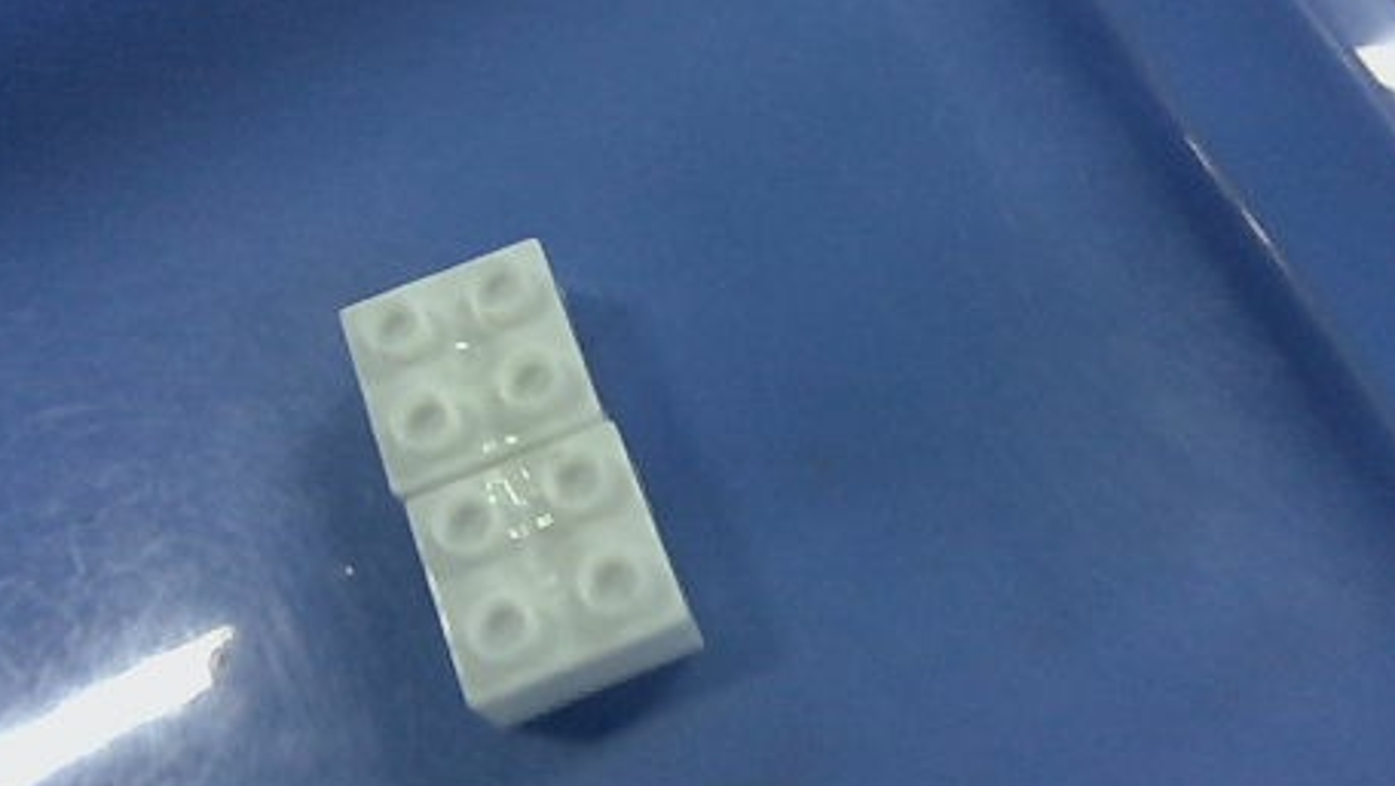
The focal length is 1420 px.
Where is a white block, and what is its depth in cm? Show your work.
Location: (549, 573)
Edges: (501, 462), (592, 689)
Size in pixels = √((592 - 501)² + (689 - 462)²) = 245 px
Actual size ≈ 3.4 cm
Distance from the camera = focal length × actual size / size in pixels = 1420 × 3.4 / 245 = 19.7 cm
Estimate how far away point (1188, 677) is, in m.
0.20
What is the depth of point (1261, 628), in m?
0.21
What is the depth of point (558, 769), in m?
0.21
